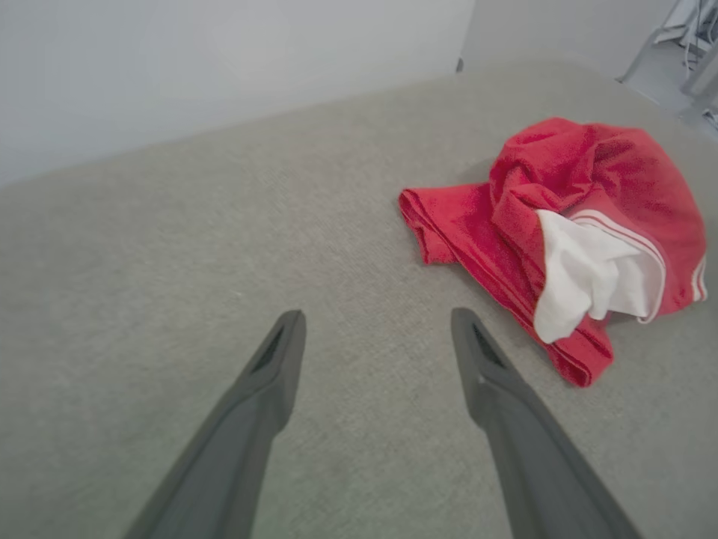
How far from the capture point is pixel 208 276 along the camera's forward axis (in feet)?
0.780

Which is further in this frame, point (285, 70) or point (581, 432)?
point (285, 70)

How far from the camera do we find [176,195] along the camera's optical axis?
282 mm

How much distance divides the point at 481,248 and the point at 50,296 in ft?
0.887

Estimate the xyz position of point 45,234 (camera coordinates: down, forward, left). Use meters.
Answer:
(-0.023, 0.250, 0.209)

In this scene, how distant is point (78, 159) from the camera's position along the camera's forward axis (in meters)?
0.394

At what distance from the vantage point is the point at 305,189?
29.7cm

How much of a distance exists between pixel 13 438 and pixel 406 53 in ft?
2.090

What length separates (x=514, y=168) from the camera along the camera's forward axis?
255 mm

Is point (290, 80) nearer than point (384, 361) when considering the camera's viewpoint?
No

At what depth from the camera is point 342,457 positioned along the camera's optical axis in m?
0.185

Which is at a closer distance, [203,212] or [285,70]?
[203,212]

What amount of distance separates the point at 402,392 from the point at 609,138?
0.220m

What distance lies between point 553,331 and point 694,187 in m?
0.360

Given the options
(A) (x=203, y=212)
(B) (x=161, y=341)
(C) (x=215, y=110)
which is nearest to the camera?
(B) (x=161, y=341)

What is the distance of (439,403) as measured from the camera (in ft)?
0.678

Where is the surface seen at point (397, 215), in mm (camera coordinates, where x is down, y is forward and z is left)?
(-42, 288, -30)

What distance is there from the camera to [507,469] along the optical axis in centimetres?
6.8

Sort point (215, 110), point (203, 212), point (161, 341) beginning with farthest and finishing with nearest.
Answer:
point (215, 110) > point (203, 212) > point (161, 341)

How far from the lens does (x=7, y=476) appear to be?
0.540ft

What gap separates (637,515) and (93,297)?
0.339 metres

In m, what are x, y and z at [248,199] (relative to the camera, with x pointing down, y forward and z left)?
(-0.054, 0.285, 0.084)

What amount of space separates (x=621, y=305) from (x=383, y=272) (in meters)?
0.150
